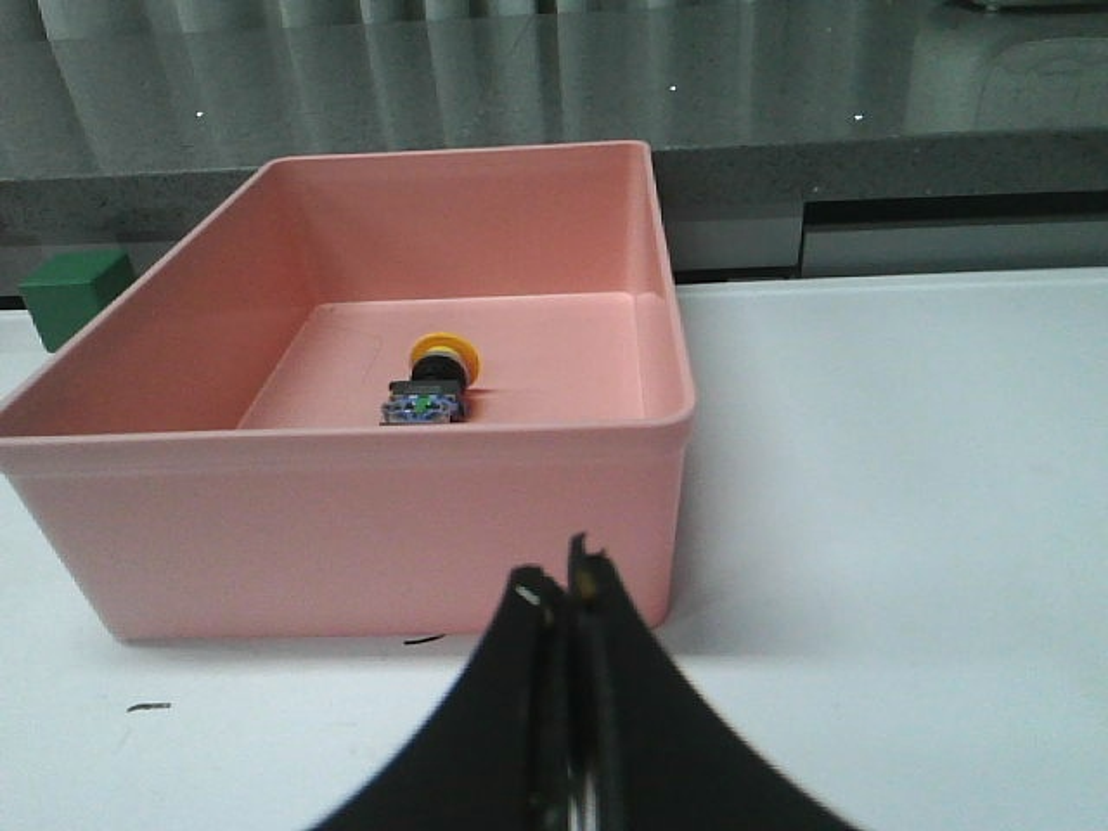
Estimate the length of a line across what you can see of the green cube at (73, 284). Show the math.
True span ≈ 6.6 cm
Opposite edges: (33, 320), (114, 249)
Span in pixels = √((114 - 33)² + (320 - 249)²) = 108 px
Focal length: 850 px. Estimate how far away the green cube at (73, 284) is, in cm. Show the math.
Distance from the camera = focal length × true span / span in pixels = 850 × 6.6 / 108 = 51.9 cm
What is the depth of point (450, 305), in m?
0.574
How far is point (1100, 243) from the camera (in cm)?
56.8
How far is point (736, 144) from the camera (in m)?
0.538
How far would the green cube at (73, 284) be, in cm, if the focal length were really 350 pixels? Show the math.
Distance from the camera = focal length × true span / span in pixels = 350 × 6.6 / 108 = 21.4 cm
